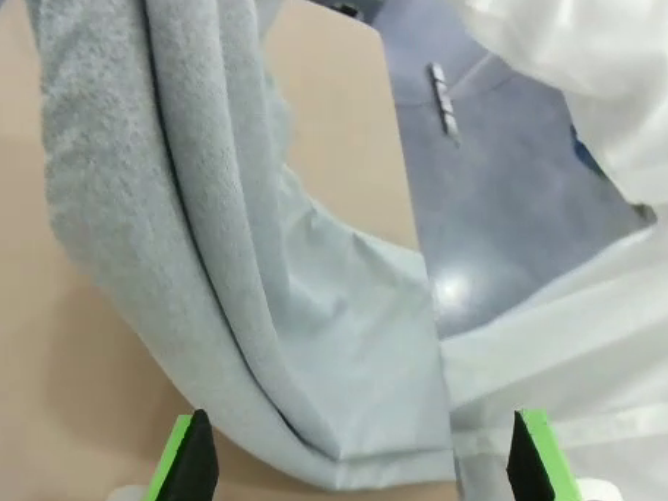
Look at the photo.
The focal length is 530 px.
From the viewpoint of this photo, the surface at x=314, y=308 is 55 centimeters away.
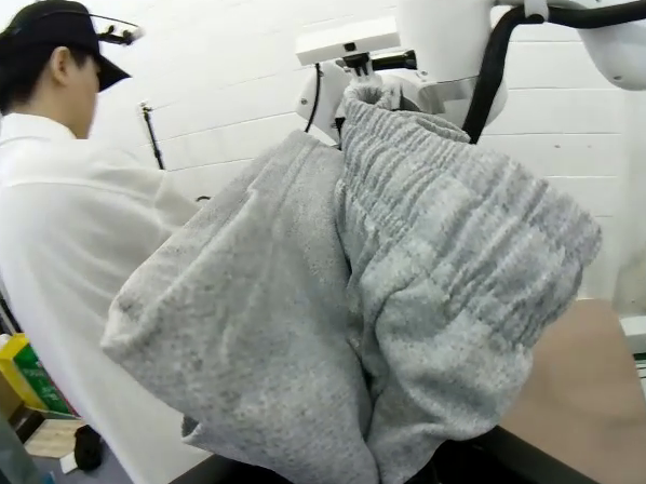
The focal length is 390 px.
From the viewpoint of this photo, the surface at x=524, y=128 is 145 centimeters away.
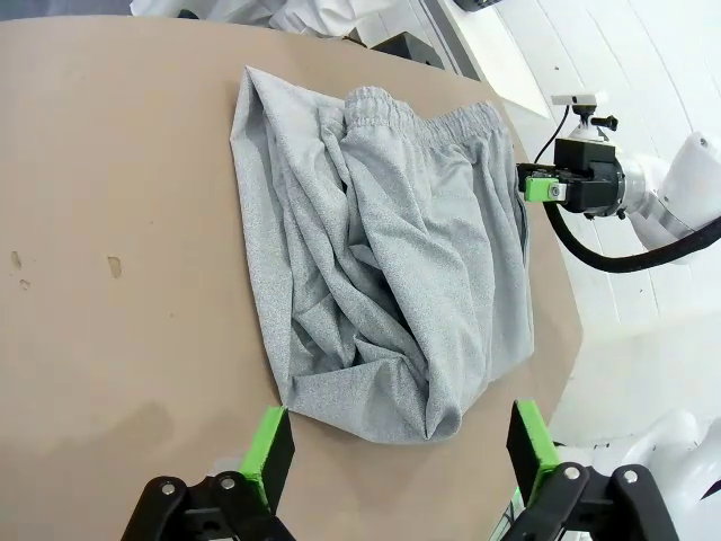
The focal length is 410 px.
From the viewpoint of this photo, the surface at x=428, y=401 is 25 centimeters away.
